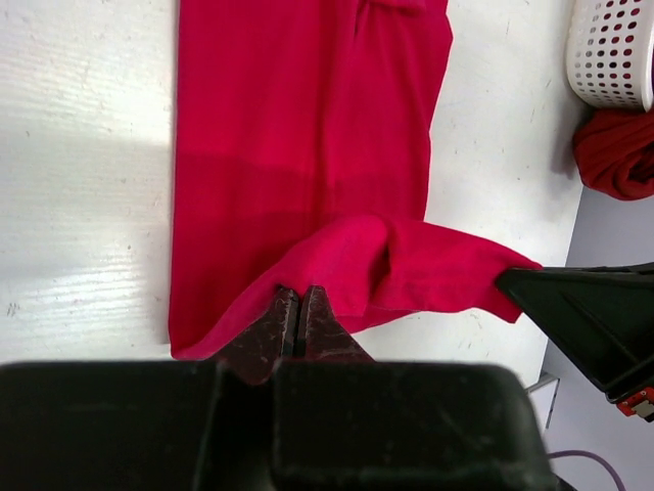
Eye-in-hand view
Prompt: What's the z-distance of the surface at (570, 419) from the camera?
Response: Along the camera's viewing axis, the surface at (570, 419) is 65.3cm out.

Prompt: Let me know the depth of the surface at (237, 359).
Response: The surface at (237, 359) is at a depth of 8.0cm.

Prompt: Range to the surface at (608, 463)?
Response: From the viewpoint of this photo, the surface at (608, 463) is 61.7cm away.

Prompt: Which of these two is further from the camera: the surface at (600, 154), the surface at (86, 50)?
Response: Given the surface at (600, 154) and the surface at (86, 50), the farther one from the lens is the surface at (600, 154).

Prompt: How far into the scene is the surface at (629, 153), counting from the camera?
Response: The camera is separated from the surface at (629, 153) by 43.2cm.

Prompt: Estimate the camera's range to the surface at (195, 341).
Response: The range from the camera to the surface at (195, 341) is 23.6cm.

